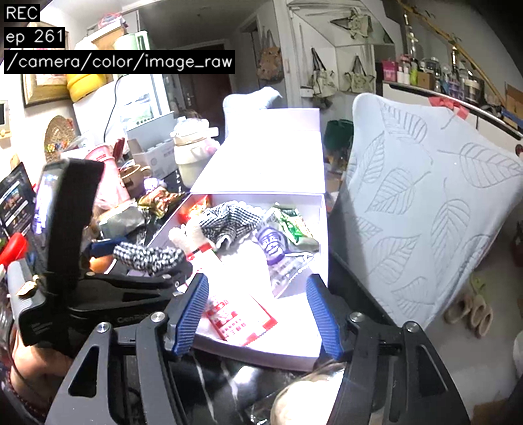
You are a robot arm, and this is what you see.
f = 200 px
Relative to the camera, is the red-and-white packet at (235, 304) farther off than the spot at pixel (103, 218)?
No.
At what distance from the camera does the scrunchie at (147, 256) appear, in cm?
The scrunchie at (147, 256) sits about 18.1 cm away.
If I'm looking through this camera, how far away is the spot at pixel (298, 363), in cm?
Roughly 13.7 cm from the viewpoint.
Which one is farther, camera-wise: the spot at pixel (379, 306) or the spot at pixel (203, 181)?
The more distant is the spot at pixel (203, 181).
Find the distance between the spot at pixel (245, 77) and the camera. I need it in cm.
Approximately 267.3 cm.
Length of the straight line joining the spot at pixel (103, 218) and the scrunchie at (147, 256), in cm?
Approximately 25.4 cm.
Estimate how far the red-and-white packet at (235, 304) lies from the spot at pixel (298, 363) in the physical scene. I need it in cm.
That's roughly 9.8 cm.
